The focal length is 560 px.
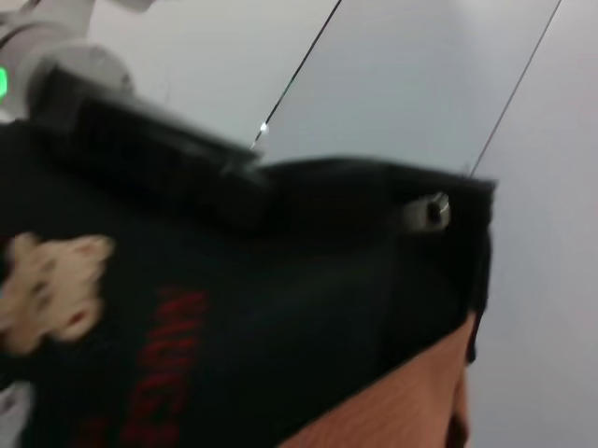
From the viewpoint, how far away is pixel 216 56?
86.9 centimetres

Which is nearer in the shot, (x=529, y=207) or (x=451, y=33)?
(x=529, y=207)

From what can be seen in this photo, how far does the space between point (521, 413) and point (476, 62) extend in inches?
18.02

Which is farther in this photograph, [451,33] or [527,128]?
[451,33]

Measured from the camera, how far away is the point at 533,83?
0.693 metres

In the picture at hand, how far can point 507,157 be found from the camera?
66.2 cm

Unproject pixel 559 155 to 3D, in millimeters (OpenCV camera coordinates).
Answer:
(279, -77, 627)

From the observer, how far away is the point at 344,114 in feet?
2.800

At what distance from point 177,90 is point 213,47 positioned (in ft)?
0.296

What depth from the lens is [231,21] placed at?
87.4 cm

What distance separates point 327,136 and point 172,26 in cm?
27.1

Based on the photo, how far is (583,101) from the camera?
2.111 ft

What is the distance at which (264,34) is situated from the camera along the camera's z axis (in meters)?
0.918

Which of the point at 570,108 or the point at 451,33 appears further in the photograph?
the point at 451,33

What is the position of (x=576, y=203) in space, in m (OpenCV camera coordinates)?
(0.280, -0.023, 0.589)

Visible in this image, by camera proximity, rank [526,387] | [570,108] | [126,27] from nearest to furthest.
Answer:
[526,387] → [570,108] → [126,27]

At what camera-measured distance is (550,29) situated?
719 mm

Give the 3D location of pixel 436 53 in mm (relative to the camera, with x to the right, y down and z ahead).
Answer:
(186, -244, 807)

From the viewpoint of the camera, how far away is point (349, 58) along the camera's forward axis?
911 millimetres

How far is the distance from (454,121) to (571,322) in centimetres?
30.4

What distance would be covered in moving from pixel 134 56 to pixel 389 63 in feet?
1.209

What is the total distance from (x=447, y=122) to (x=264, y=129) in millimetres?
326

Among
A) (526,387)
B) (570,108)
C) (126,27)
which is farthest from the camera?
(126,27)
